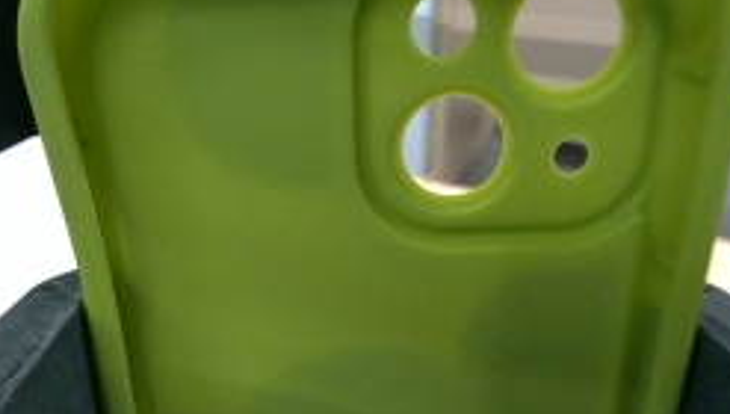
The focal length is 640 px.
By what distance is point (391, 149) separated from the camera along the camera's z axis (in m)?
0.073

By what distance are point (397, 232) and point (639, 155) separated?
2.8cm

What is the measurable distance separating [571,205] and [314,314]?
3.2cm

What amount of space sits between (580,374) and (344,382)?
2.9 centimetres

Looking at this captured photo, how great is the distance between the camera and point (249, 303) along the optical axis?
0.076 m

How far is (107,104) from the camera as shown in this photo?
7.0cm

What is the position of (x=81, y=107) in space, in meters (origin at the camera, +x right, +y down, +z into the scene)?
(-0.031, -0.011, 0.068)

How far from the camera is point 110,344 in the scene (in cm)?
7.3

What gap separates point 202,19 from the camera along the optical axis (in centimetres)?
6.7

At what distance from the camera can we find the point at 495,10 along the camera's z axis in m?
0.070

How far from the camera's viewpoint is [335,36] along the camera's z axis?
0.068m

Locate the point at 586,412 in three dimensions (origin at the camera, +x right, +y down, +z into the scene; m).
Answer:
(0.028, 0.026, 0.081)

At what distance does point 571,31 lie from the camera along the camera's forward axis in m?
1.362

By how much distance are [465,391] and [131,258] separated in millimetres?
44

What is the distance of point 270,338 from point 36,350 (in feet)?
0.088

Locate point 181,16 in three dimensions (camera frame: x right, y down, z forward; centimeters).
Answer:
(-1.9, -2.0, 6.7)

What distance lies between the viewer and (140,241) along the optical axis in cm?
7.3
